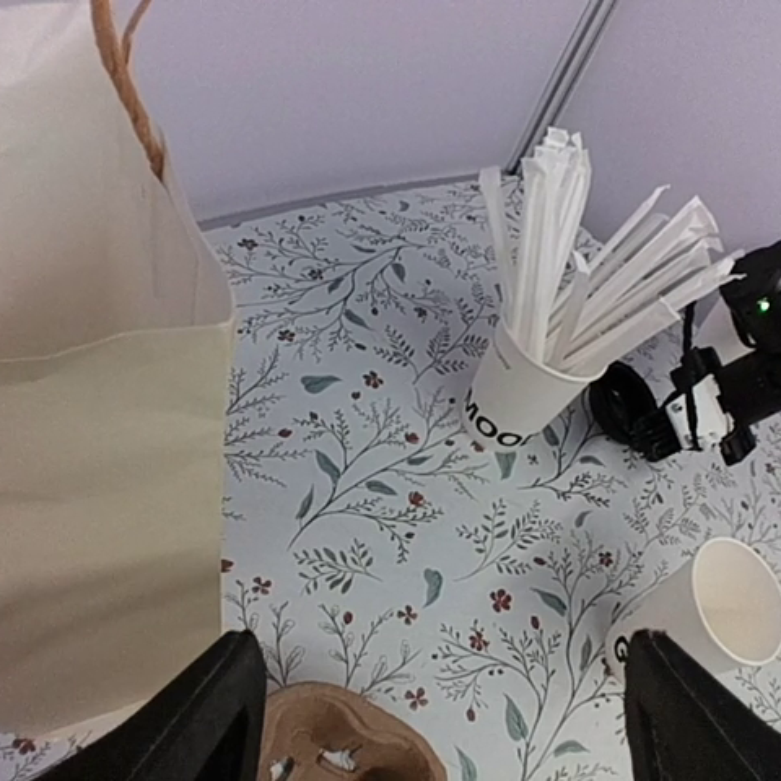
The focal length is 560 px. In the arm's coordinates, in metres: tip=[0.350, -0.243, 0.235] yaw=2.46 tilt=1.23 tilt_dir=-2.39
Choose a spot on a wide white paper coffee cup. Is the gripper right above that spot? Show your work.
Wide white paper coffee cup: pixel (719, 606)
Where the gripper would land: (296, 751)
Offset right in the picture ≈ 0.262 m
Offset up in the picture ≈ 0.088 m
Picture right, in the arm's axes = (cos(yaw), sin(yaw)) = (cos(2.46), sin(2.46)) = (-0.777, 0.630)
Picture up, in the arm's axes = (-sin(yaw), cos(yaw)) = (-0.630, -0.777)
Move = offset right × picture right + offset up × picture up = 0.262 × (-0.777, 0.630) + 0.088 × (-0.630, -0.777) = (-0.259, 0.097) m
Goal = tip + move = (0.350, -0.243) + (-0.259, 0.097) = (0.091, -0.146) m
Length of the move = √((-0.259)² + 0.097²) = 0.277 m
Lined up (within 0.02 m)? 0.277 ≥ 0.02, so no
